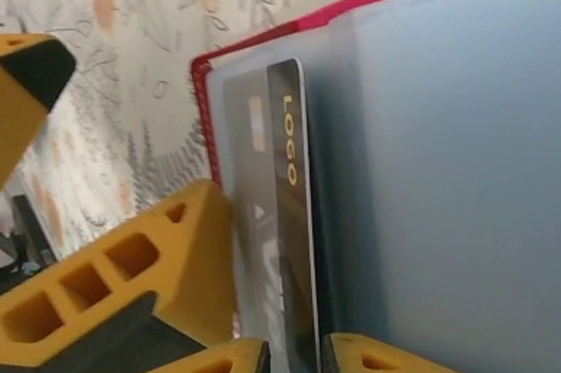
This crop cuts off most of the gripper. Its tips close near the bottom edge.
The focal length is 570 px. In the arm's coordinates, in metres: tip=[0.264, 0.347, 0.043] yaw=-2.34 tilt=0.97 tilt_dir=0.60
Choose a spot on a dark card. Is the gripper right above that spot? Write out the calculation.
Dark card: at (285, 230)
Where the gripper would land: (376, 328)
Gap right in the image ≈ -0.020 m
Gap up in the image ≈ 0.014 m
Image right, in the arm's axes = (cos(yaw), sin(yaw)) = (cos(-2.34), sin(-2.34)) = (-0.696, -0.718)
Image up, in the arm's axes = (-sin(yaw), cos(yaw)) = (0.718, -0.696)
Move = gap right × image right + gap up × image up = -0.020 × (-0.696, -0.718) + 0.014 × (0.718, -0.696) = (0.024, 0.005) m
Target = tip + move = (0.264, 0.347) + (0.024, 0.005) = (0.288, 0.352) m
Distance to move = √(0.024² + 0.005²) = 0.025 m
Lined up (within 0.02 m)? 0.025 ≥ 0.02, so no
